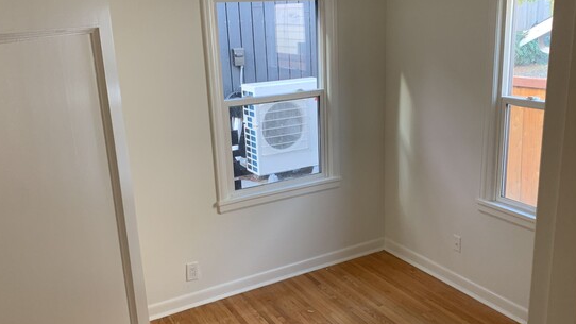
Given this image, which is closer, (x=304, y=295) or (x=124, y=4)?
(x=124, y=4)

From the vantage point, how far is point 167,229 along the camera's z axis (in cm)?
337

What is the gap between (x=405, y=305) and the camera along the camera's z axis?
3.47 meters

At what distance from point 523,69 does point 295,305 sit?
79.3 inches

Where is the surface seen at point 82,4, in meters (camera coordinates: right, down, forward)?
(-0.32, -0.24, 0.84)

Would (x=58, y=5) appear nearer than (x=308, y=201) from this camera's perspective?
Yes

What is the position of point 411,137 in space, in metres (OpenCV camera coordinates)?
(0.89, -0.18, 3.85)

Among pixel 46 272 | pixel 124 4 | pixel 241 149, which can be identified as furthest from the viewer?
pixel 241 149

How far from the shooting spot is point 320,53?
3.71 metres

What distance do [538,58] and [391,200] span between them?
5.34 feet

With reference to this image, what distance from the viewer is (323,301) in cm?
357

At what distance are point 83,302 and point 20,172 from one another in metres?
0.26

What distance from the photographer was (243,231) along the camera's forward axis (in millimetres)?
3661

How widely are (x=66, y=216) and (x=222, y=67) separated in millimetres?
2708

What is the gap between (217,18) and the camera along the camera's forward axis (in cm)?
329

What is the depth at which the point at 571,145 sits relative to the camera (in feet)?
2.12

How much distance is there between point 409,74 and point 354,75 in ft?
1.26

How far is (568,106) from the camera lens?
0.65 m

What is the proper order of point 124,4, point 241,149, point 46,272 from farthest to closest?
point 241,149 > point 124,4 > point 46,272

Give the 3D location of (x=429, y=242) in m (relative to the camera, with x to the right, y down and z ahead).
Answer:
(1.03, 0.58, 3.86)

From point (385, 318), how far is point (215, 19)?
2115 mm

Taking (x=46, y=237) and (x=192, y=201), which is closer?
(x=46, y=237)

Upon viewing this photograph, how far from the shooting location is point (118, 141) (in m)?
0.98
